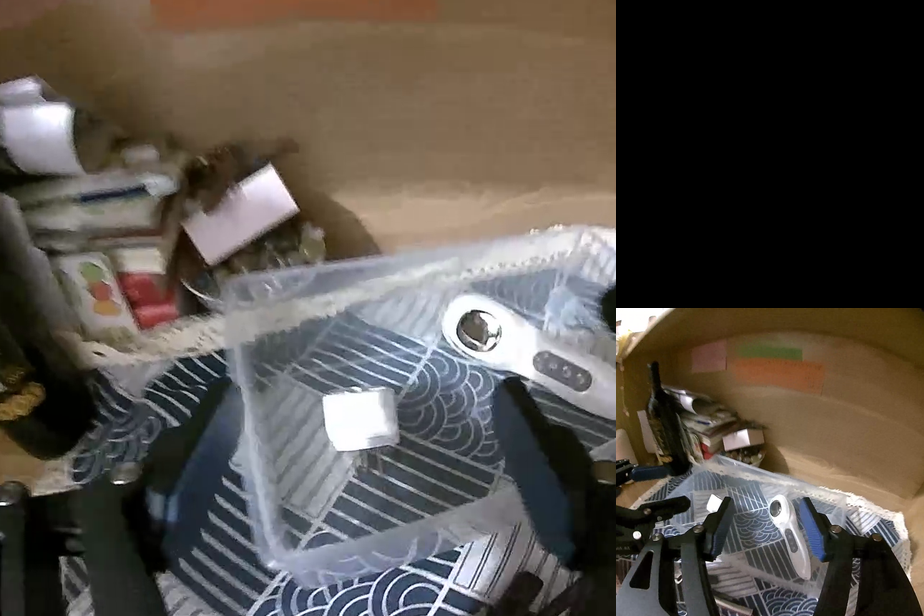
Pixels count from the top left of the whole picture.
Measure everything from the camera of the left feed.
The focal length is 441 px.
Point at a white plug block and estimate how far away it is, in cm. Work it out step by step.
Position in the image: (359, 420)
Edge pixels: (324, 421), (397, 416)
Apparent span = √((397 − 324)² + (421 − 416)²) = 73 px
Physical span ≈ 3.7 cm
Depth = focal length × physical span / apparent span = 441 × 3.7 / 73 = 22.4 cm
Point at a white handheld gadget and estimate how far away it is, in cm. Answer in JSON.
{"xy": [540, 364], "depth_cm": 26.4}
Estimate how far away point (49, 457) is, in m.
0.21
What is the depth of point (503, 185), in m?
0.40
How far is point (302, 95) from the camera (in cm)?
30.7
